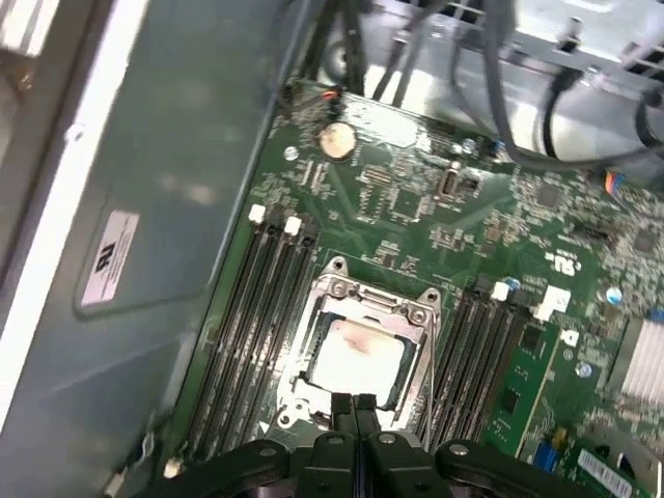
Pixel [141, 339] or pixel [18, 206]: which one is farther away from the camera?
Pixel [141, 339].
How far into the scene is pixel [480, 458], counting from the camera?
4.1 inches.
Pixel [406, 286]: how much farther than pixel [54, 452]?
3.9 inches.
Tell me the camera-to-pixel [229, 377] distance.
9.2 inches.
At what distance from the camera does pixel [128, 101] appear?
4.2 inches.
